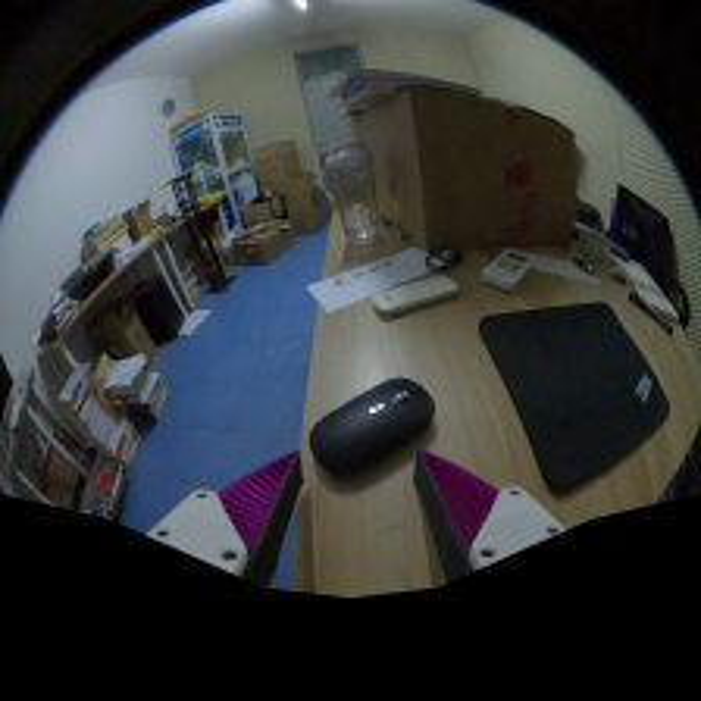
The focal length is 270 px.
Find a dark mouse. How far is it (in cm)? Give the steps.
Location: (377, 420)
Opposite edges: (316, 459), (426, 393)
Span in pixels = sqrt((426 - 316)^2 + (459 - 393)^2) = 128 px
Real span ≈ 9.7 cm
Distance from the camera = focal length * real span / span in pixels = 270 * 9.7 / 128 = 20.5 cm
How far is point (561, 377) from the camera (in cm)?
21.2
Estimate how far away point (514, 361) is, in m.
0.240
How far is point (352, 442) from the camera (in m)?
0.187
